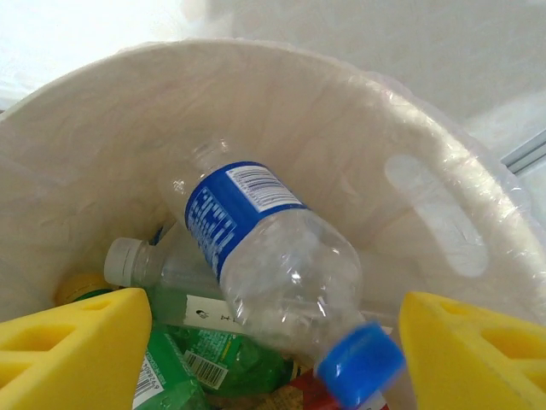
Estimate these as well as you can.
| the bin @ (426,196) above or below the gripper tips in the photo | above |
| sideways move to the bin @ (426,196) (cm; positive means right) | 9.4 |
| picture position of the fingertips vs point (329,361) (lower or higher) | higher |
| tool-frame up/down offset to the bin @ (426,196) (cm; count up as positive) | -2.6 |
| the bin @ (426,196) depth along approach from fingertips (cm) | 11.6 |
